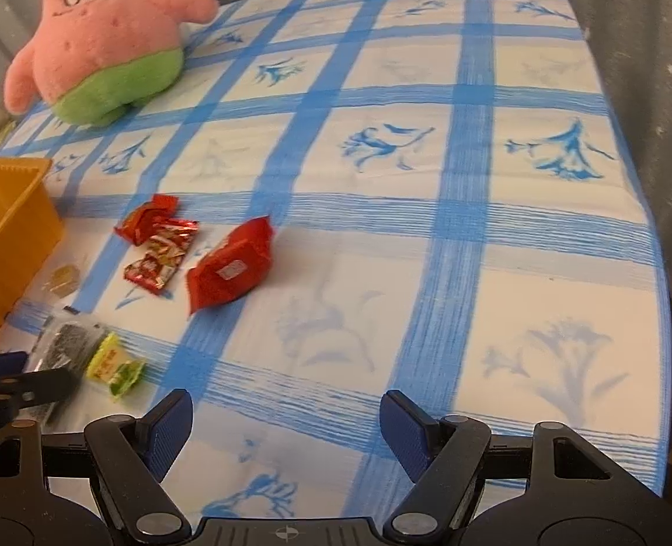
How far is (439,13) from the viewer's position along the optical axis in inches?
14.27

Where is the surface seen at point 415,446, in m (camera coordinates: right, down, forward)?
(0.021, 0.043, 0.103)

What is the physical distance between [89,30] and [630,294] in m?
0.459

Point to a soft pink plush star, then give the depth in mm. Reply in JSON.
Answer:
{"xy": [101, 48], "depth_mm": 327}

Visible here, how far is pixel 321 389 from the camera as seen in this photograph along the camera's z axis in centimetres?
18.9

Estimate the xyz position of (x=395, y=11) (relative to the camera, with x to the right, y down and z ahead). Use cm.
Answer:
(6.7, -26.6, 38.7)

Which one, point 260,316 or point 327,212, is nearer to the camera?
point 260,316

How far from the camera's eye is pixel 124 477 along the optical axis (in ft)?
0.208

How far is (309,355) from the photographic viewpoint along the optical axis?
20.0 cm

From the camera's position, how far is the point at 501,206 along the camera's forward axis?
0.217m

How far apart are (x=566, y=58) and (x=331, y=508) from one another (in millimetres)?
338

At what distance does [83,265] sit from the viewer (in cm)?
29.2

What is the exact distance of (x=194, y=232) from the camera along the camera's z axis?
26.8cm

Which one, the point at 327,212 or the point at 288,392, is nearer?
the point at 288,392

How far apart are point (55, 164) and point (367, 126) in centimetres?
35.7

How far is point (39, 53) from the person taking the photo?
1.068 ft

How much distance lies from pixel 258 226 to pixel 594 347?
16.9 cm

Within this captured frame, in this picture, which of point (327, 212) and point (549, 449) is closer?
point (549, 449)
